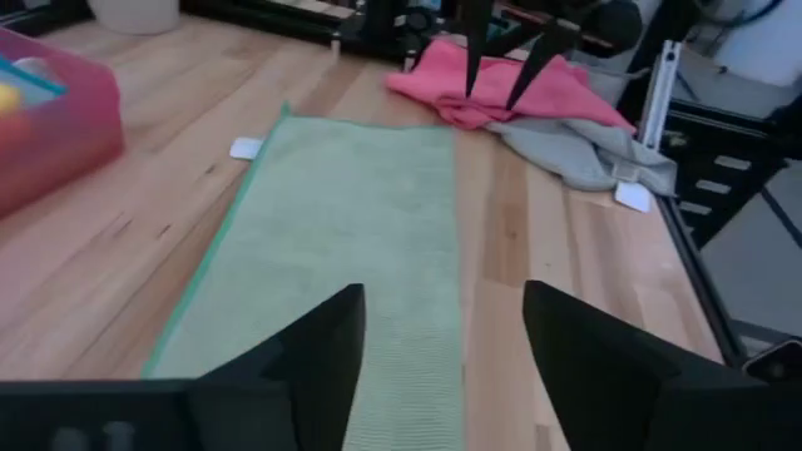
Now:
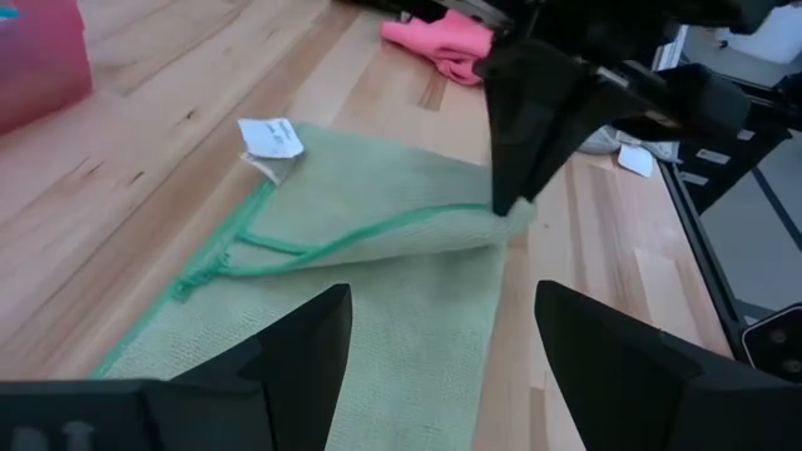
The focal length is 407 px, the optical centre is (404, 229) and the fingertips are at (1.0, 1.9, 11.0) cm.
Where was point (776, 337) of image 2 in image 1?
[776, 371]
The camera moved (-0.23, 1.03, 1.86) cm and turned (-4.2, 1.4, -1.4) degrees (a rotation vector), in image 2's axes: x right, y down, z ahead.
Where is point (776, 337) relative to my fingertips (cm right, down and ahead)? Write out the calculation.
Match in image 1: (776, 371)
Lens distortion: small
Corrected for the turn = (776, 371) rotated by (4.2, -1.4, 1.4) degrees = (747, 344)
Shift in x = 747 - 776 = -29 px
Pixels from centre = 747 - 404 = 343 px
Depth = (focal length · move right - pixels from centre · move ahead) / shift = (407 · (-0.23) - 343 · 1.86) / (-29) = (-93.61 - 637.98) / (-29) = -731.59 / (-29) = 25.2 cm
Right of the camera ≈ 23.3 cm
Down from the camera ≈ 6.8 cm
From the fingertips = (right, down, depth) - fingertips = (23.3, 6.8, 25.2) - (1.0, 1.9, 11.0) = (22.3, 4.9, 14.2) cm
Between the fingers? no
